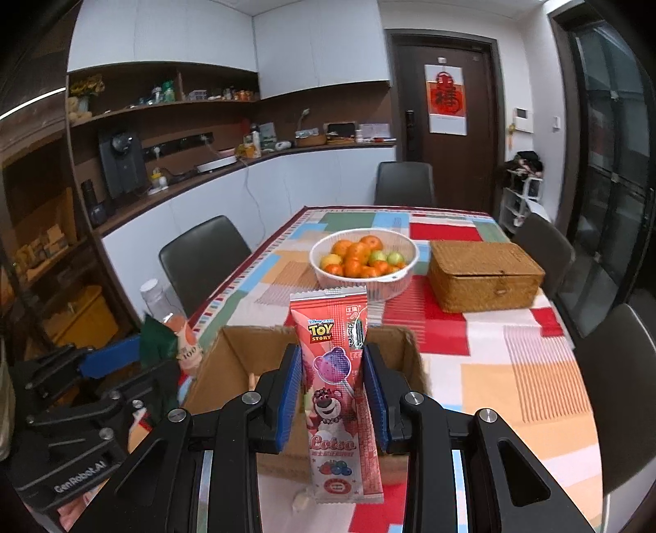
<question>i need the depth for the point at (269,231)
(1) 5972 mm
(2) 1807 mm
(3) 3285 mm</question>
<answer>2</answer>
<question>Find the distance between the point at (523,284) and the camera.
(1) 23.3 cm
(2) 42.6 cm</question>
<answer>2</answer>
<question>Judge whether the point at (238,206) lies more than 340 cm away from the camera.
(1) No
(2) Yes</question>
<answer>1</answer>
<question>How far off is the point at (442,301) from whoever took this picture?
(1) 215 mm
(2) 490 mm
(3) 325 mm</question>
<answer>2</answer>
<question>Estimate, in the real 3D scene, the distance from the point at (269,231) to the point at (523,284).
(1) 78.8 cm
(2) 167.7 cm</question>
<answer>2</answer>
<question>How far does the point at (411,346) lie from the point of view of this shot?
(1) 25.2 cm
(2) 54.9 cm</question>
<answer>1</answer>
